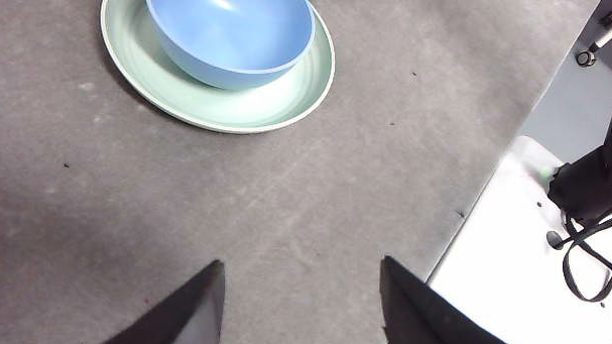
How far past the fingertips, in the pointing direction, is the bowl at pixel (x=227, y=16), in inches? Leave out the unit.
13.4
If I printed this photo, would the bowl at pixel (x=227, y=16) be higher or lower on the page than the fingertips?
higher
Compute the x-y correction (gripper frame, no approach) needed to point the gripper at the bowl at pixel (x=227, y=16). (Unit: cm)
7.2 to the left, then 4.9 up
